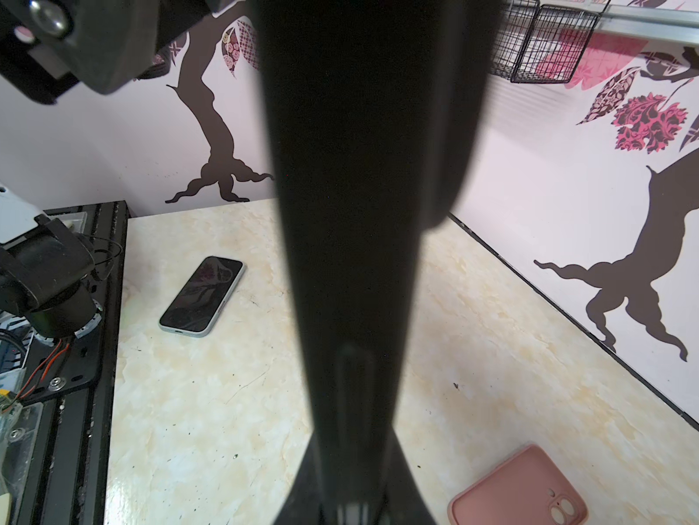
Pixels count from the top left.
As far as I can tell, point (197, 405) is 36 cm from the camera.
The vector from point (617, 241) to the pink case near (518, 488) has a length of 42 cm.
From the lens, the pink case near (518, 488) is about 34 cm away.
